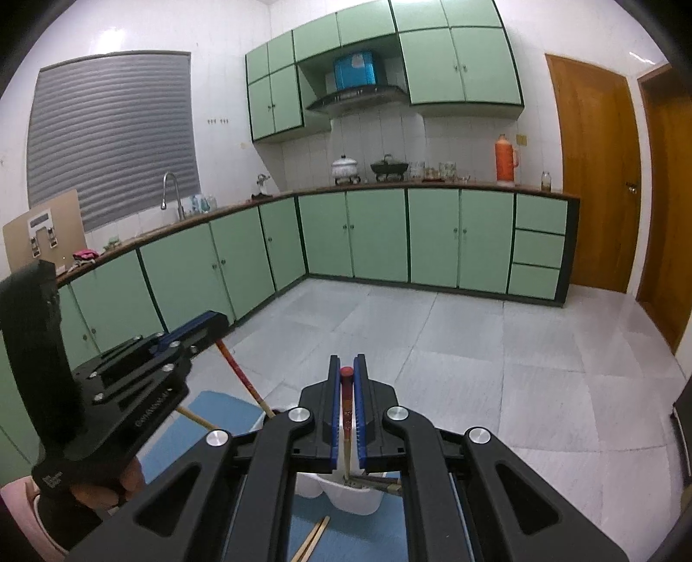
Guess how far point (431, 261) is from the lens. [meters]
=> Looks like 1.82 m.
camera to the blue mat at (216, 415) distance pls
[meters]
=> I'd say 0.42 m.
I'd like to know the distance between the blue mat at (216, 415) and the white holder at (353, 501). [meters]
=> Roughly 0.32 m.
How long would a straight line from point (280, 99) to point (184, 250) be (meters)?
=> That's roughly 1.62 m.
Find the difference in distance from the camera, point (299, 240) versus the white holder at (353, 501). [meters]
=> by 2.04 m
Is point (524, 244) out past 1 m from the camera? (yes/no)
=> Yes
